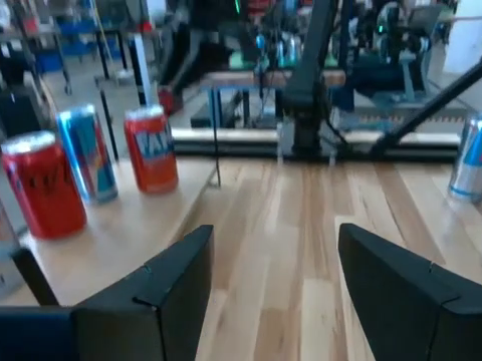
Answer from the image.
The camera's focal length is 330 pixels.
A ruler laid along the red can @ <37, 168> would read about 12.8 centimeters.
In the comparison between the red can @ <37, 168> and the slim silver-and-blue canned beverage @ <79, 124>, the closer to the camera is the red can.
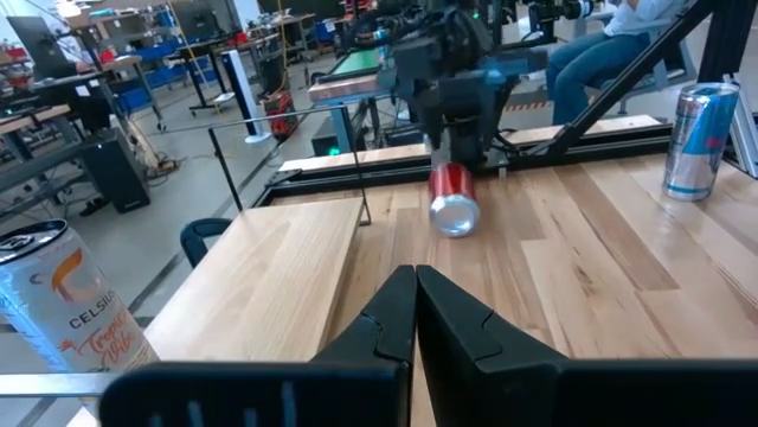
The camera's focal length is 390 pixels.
A ruler laid along the slim silver-and-blue canned beverage @ <706, 106> would read about 13.9 centimeters.
